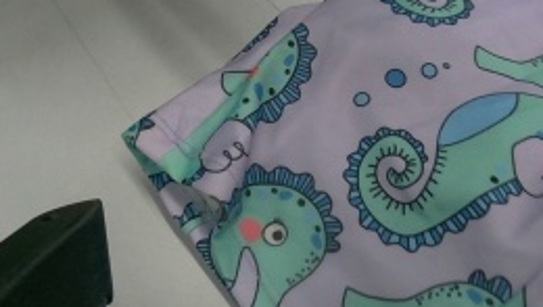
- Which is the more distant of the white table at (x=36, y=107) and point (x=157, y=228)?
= white table at (x=36, y=107)
